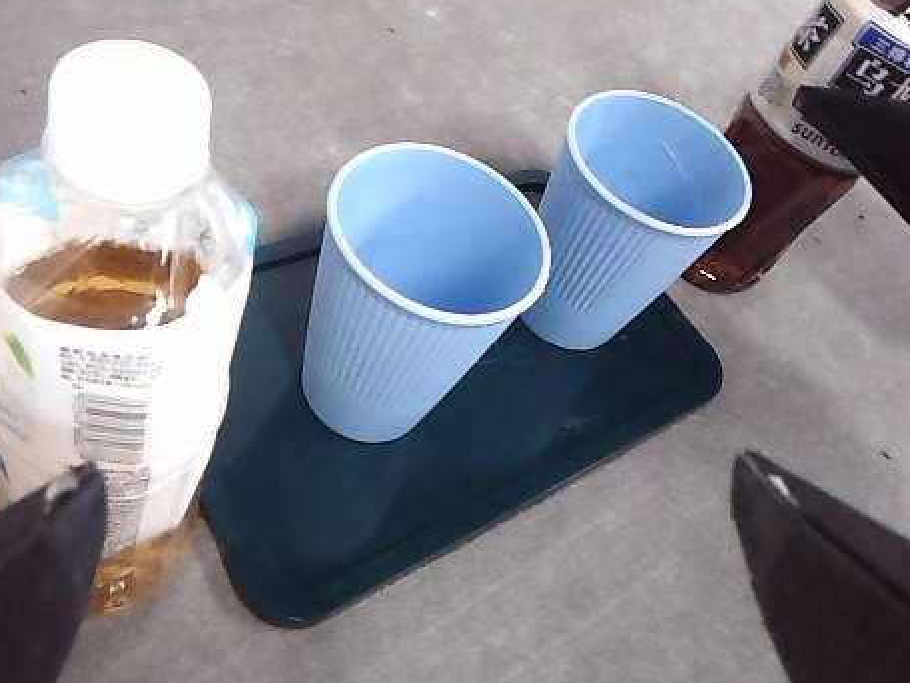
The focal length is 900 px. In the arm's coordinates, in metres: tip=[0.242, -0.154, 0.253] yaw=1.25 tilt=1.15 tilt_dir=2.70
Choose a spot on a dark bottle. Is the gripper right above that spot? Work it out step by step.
Dark bottle: pixel (787, 170)
Where the gripper would land: below the picture
Gap right in the picture ~ 0.210 m
Gap up in the picture ~ 0.272 m
Picture right, in the arm's axes = (cos(yaw), sin(yaw)) = (cos(1.25), sin(1.25)) = (0.315, 0.949)
Picture up, in the arm's axes = (-sin(yaw), cos(yaw)) = (-0.949, 0.315)
Move = gap right * picture right + gap up * picture up = 0.210 * (0.315, 0.949) + 0.272 * (-0.949, 0.315) = (-0.192, 0.285) m
New position = tip + move = (0.242, -0.154) + (-0.192, 0.285) = (0.050, 0.131) m
Distance to move = sqrt((-0.192)**2 + 0.285**2) = 0.344 m
Lined up (within 0.02 m)? 0.344 >= 0.02, so no
